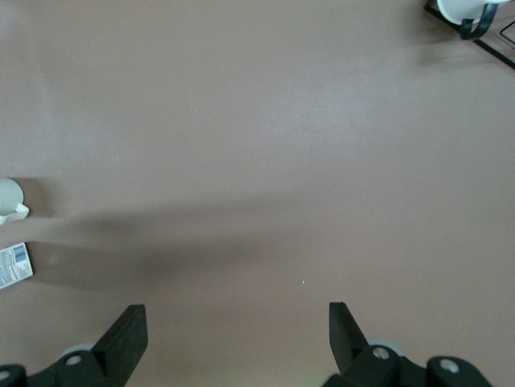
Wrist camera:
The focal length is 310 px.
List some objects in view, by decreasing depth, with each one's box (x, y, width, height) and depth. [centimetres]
- white box: [0, 243, 33, 46]; 62.8 cm
- white mug: [0, 179, 29, 46]; 60.3 cm

